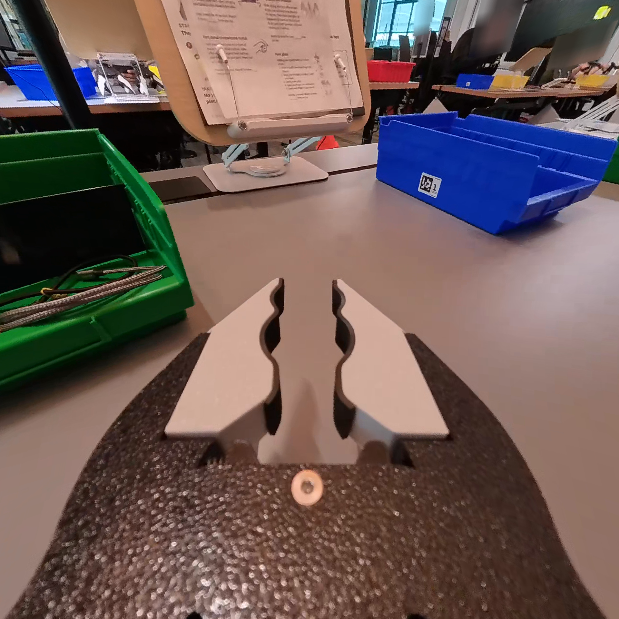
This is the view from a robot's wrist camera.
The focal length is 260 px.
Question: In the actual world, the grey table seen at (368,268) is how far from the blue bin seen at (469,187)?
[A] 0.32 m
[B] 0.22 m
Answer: [B] 0.22 m

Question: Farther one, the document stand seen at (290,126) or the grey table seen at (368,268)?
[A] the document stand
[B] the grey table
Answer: [A] the document stand

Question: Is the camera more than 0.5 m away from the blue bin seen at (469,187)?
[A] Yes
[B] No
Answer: [B] No

